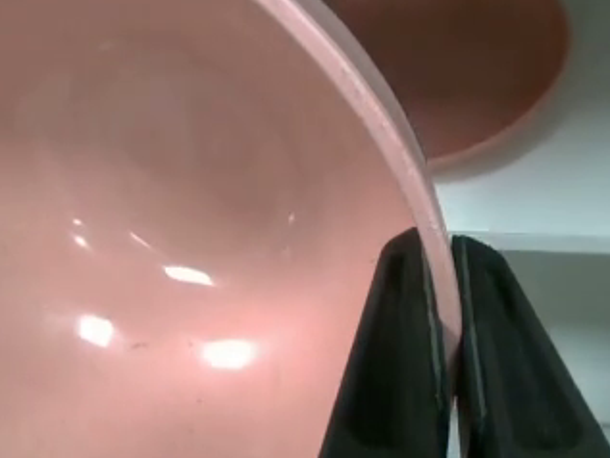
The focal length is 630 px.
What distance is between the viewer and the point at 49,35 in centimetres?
15.9

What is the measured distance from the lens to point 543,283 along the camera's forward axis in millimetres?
534

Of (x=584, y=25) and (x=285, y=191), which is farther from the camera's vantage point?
(x=584, y=25)

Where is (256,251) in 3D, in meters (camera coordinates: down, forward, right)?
(0.006, 0.178, -0.012)

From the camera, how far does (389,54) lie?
38.1 centimetres

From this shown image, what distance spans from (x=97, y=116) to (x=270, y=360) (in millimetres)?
80

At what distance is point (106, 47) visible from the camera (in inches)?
6.21

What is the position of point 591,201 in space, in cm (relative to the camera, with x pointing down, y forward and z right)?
(-1.3, 27.4, 13.1)

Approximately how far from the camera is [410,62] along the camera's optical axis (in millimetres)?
371

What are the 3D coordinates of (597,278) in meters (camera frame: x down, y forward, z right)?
(0.042, 0.515, 0.254)

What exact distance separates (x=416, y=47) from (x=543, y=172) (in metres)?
0.125

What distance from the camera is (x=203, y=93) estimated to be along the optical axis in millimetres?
158

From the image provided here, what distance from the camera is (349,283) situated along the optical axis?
6.15 inches

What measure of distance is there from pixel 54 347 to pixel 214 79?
0.098m

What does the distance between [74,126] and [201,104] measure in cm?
3.8

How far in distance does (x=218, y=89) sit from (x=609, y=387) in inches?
17.21

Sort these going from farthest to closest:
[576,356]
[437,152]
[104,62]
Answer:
[576,356] > [437,152] > [104,62]

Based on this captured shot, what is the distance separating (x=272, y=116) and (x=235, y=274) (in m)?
0.053

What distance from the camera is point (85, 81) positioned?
167mm

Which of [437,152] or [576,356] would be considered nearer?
[437,152]

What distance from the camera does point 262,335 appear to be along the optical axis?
0.184m

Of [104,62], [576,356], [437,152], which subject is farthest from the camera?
[576,356]
